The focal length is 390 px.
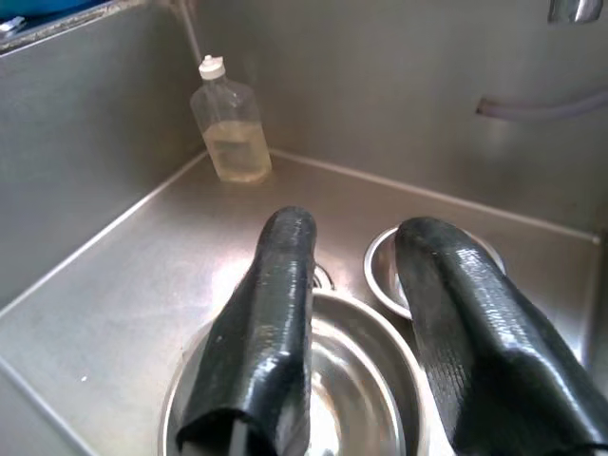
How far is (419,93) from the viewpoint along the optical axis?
38.7 centimetres

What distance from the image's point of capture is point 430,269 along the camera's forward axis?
0.075 meters

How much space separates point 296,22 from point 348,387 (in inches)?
14.38

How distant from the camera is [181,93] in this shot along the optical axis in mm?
520

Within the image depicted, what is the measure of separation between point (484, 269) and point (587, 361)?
0.296m

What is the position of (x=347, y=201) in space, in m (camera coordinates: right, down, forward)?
(0.054, -0.023, 0.474)

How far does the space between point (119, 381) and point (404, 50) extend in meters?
0.413

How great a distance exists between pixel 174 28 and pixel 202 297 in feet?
1.115

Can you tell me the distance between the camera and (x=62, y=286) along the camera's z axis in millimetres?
435

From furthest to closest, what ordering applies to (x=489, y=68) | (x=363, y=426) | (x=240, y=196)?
1. (x=240, y=196)
2. (x=489, y=68)
3. (x=363, y=426)

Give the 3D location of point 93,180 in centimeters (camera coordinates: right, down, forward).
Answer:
(-25.3, -4.8, 45.4)

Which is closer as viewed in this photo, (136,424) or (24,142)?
(136,424)

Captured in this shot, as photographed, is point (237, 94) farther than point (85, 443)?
Yes

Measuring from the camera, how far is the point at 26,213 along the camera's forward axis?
0.403 meters

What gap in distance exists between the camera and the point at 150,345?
37.3cm

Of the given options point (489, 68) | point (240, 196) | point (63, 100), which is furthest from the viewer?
point (240, 196)

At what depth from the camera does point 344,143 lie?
48.3 centimetres

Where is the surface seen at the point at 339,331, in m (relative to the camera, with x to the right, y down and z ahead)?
(0.031, 0.096, 0.326)

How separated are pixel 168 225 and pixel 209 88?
0.179m

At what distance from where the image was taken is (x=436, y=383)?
0.247ft

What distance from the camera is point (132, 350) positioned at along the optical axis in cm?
37.1

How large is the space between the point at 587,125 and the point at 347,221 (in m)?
0.245

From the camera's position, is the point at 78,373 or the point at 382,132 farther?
the point at 382,132
